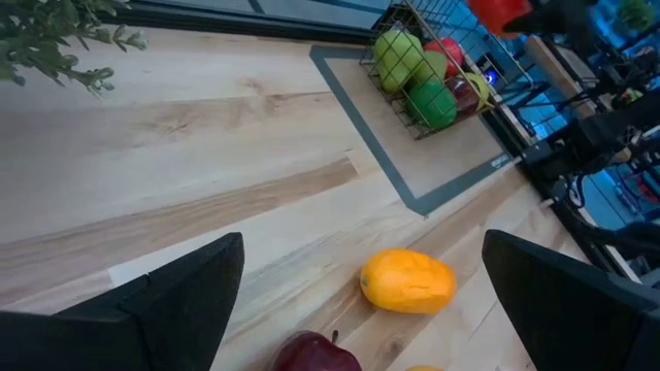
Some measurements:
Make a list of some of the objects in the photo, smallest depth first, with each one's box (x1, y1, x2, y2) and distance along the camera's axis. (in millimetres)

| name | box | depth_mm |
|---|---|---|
| yellow fruit | [360, 248, 457, 313] | 300 |
| green apple | [373, 30, 423, 70] | 494 |
| yellow fruit | [465, 73, 490, 110] | 616 |

